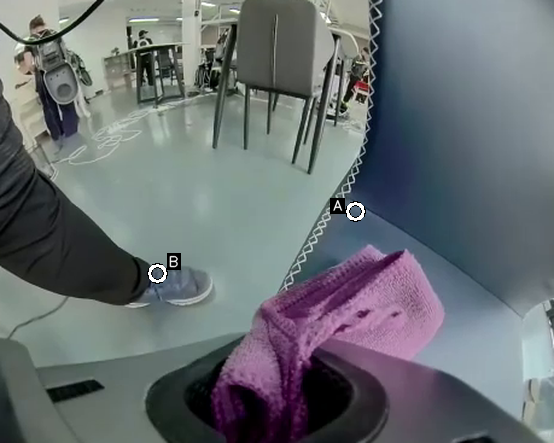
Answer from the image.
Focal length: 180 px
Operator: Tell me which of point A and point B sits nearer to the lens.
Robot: Point A
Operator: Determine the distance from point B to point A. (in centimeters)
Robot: About 51.7cm
